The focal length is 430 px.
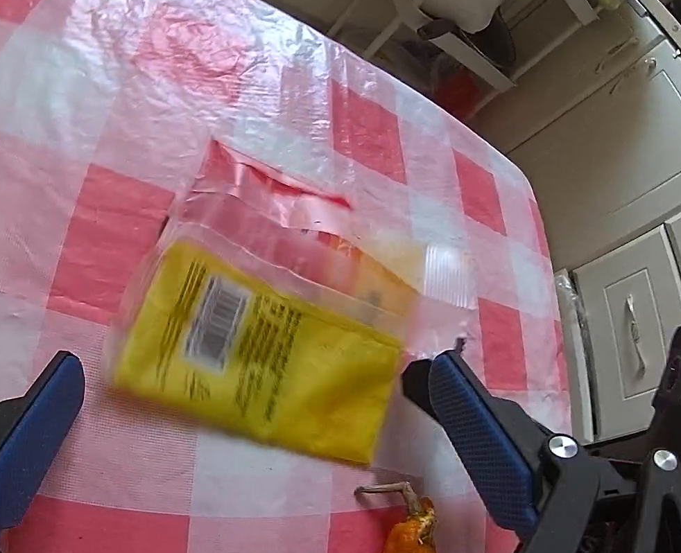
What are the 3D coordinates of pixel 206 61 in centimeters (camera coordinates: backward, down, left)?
(-17.3, -10.0, 5.9)

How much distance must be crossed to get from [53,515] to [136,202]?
0.342 ft

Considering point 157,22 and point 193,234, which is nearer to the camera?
point 193,234

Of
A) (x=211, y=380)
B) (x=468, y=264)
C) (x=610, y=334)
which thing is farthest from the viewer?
(x=610, y=334)

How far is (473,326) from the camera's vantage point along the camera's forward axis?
23.4cm

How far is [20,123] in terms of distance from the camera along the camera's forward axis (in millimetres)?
109

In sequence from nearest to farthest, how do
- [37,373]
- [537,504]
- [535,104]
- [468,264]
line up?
[537,504]
[37,373]
[468,264]
[535,104]

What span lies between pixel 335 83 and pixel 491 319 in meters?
0.167

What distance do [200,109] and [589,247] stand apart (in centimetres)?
80.5

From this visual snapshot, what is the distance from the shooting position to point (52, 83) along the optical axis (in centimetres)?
12.0

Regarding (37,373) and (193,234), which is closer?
(37,373)

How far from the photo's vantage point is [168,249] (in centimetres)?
12.1

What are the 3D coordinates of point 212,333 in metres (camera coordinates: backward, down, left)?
(-0.124, 0.018, 0.038)

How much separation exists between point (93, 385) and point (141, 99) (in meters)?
0.111

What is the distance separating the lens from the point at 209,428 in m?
0.123

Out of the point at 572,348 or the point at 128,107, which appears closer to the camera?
the point at 128,107

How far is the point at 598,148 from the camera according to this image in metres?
0.745

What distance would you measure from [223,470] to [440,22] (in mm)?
793

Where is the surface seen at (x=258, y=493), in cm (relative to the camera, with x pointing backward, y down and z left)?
(-12.6, 7.1, 2.4)

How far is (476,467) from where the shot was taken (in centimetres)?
8.8

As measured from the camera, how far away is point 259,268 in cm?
13.7

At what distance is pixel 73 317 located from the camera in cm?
10.6

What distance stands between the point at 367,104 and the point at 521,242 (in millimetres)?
162
